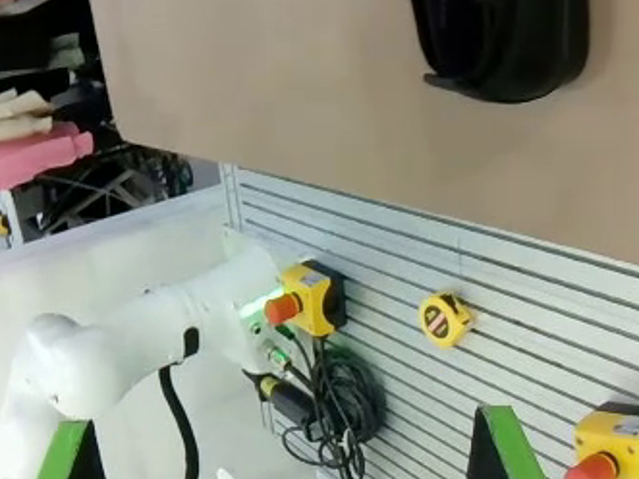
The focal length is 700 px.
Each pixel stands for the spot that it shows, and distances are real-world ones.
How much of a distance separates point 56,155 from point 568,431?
5.333 ft

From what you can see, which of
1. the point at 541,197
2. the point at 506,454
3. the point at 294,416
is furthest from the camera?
the point at 294,416

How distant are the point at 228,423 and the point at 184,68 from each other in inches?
68.36

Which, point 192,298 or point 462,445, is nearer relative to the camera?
point 462,445

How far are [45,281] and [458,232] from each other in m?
1.554

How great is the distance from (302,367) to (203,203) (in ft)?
4.492

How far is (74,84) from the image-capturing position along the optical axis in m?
1.922

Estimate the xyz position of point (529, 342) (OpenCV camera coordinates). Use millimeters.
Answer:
(219, 107, 698)

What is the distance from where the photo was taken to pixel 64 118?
1920 mm

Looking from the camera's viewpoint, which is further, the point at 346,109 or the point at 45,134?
the point at 45,134

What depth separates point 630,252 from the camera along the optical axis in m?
0.416

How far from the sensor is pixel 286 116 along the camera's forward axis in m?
0.685

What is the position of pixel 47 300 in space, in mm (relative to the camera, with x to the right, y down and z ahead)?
(-805, 183, 1961)

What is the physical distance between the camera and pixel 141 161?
3690mm

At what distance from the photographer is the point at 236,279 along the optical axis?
103.4 cm

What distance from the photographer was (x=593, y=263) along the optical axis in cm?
60.6

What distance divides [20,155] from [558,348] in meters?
1.598

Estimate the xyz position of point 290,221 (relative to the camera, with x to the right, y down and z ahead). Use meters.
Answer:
(-0.042, -0.027, 1.016)

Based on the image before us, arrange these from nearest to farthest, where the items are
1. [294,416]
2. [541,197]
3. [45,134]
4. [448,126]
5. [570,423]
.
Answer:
[541,197]
[448,126]
[570,423]
[294,416]
[45,134]

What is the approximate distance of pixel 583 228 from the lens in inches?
17.38

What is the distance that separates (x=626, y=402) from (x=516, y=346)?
0.142m

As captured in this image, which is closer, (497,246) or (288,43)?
(288,43)

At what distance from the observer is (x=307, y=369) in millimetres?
1044
